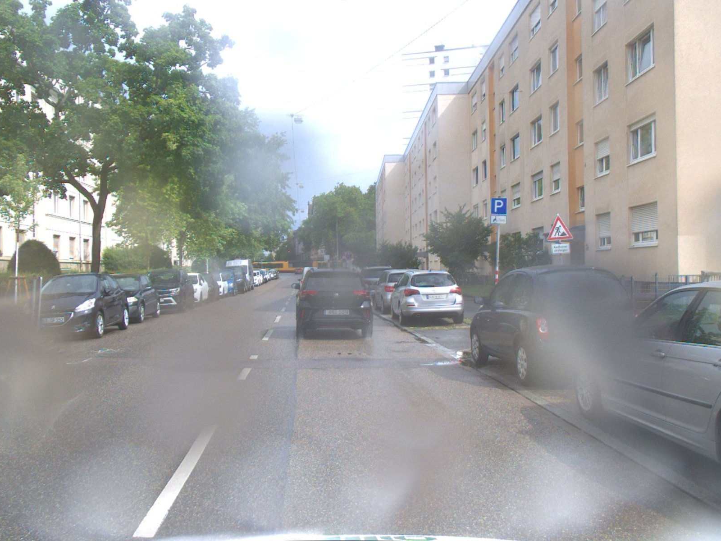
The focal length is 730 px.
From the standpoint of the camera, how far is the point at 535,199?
40011 mm

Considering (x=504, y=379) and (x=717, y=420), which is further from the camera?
(x=504, y=379)

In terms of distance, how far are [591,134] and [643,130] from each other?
4.42 m

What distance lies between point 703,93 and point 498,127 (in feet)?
85.7

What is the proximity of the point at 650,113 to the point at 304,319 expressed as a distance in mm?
14865

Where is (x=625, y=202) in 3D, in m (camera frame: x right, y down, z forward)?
(9.58, -2.35, 26.56)

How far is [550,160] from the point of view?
3590 cm

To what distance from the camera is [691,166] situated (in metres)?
22.3

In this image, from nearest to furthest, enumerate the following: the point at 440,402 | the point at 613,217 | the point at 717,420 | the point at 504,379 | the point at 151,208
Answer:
the point at 717,420 → the point at 440,402 → the point at 504,379 → the point at 613,217 → the point at 151,208

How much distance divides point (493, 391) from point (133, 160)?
2157cm

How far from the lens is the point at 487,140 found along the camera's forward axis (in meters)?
52.0

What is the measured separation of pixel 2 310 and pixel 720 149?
23.1m

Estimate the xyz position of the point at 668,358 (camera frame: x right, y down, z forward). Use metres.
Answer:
(2.47, 0.67, 5.89)

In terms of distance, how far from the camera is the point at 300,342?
609 inches

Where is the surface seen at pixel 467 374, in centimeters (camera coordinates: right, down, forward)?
(153, 143, 1056)

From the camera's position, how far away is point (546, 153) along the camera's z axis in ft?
121

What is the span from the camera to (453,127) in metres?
59.7

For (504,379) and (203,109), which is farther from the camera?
(203,109)

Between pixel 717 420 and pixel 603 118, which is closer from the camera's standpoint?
pixel 717 420

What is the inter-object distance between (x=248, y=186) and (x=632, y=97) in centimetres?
1615

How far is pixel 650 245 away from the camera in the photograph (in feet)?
80.3

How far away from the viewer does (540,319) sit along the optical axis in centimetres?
930

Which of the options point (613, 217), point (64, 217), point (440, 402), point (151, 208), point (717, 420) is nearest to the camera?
point (717, 420)
